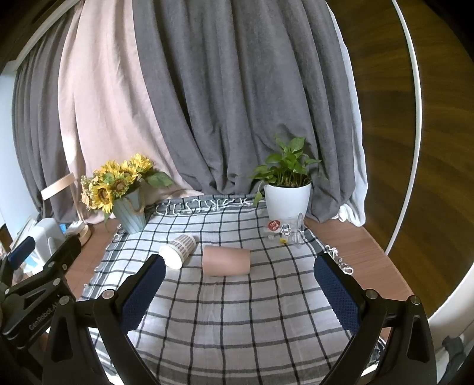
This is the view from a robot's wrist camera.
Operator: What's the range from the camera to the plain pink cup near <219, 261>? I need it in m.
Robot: Around 0.383 m
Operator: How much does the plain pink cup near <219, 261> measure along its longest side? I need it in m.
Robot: Around 0.105 m
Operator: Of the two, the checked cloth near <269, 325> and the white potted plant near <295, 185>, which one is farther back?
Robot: The white potted plant
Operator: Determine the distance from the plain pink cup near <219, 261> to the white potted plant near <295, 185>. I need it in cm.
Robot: Around 29.5 cm
